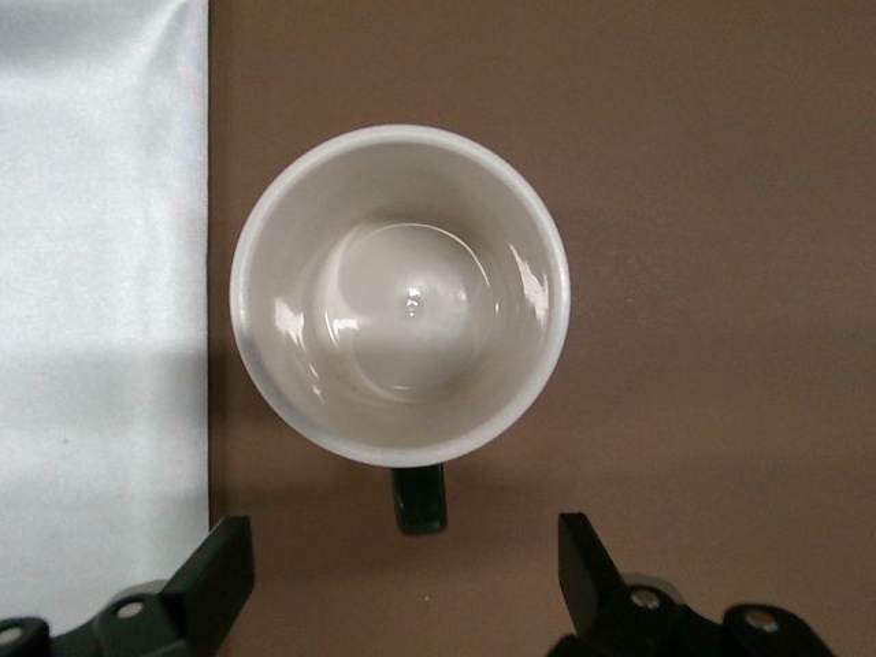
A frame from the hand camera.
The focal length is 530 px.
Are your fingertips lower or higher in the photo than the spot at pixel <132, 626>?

higher

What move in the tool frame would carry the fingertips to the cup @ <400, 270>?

left 0.2 in, up 3.1 in and forward 2.9 in

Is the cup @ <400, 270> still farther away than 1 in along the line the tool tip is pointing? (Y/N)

Y

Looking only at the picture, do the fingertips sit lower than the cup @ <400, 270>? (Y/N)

Y

